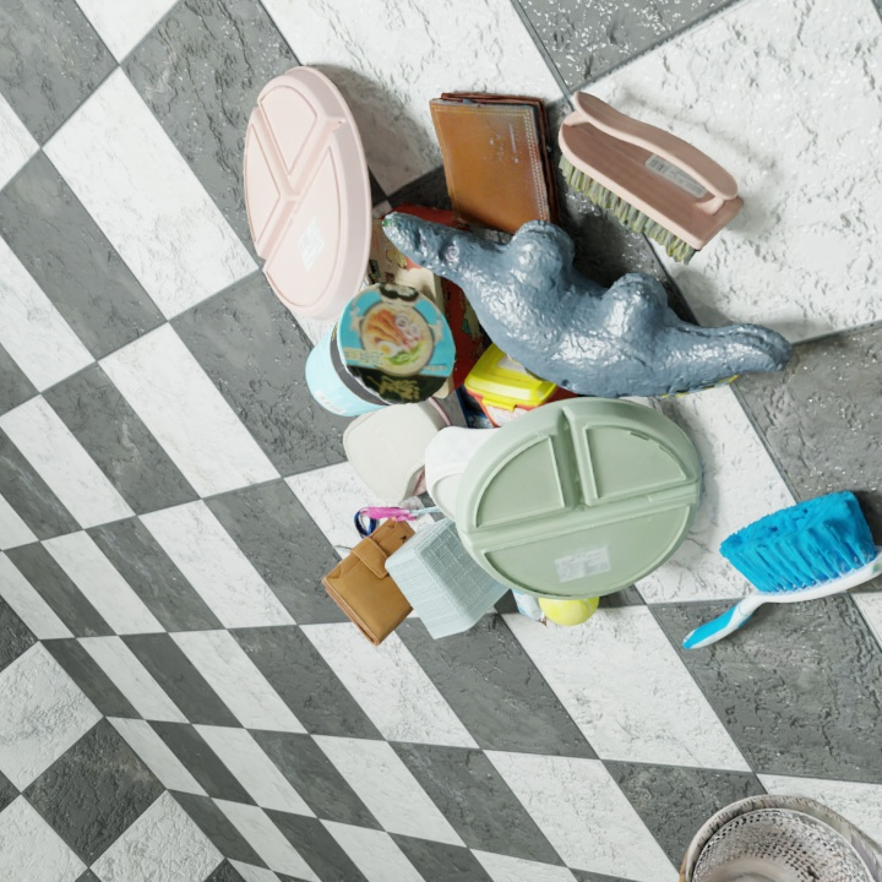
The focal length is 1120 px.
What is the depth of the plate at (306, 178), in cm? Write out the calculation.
Opposite edges: (287, 70), (329, 323)
Physical span across the line of sight ≈ 23.4 cm
Span in pixels = sqrt((329 - 287)^2 + (323 - 70)^2) = 256 px
Depth = focal length * physical span / span in pixels = 1120 * 23.4 / 256 = 102.4 cm
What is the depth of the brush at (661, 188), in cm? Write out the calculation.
Opposite edges: (564, 118), (723, 229)
Physical span across the line of sight ≈ 14.3 cm
Span in pixels = sqrt((723 - 564)^2 + (229 - 118)^2) = 194 px
Depth = focal length * physical span / span in pixels = 1120 * 14.3 / 194 = 82.6 cm
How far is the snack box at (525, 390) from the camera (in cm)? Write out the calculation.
Opposite edges: (489, 346), (572, 397)
Physical span across the line of sight ≈ 9.0 cm
Span in pixels = sqrt((572 - 489)^2 + (397 - 346)^2) = 97 px
Depth = focal length * physical span / span in pixels = 1120 * 9.0 / 97 = 103.9 cm
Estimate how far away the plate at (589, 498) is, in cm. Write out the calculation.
Opposite edges: (446, 504), (700, 504)
Physical span across the line of sight ≈ 23.0 cm
Span in pixels = 700 - 446 = 254 px
Depth = focal length * physical span / span in pixels = 1120 * 23.0 / 254 = 101.4 cm
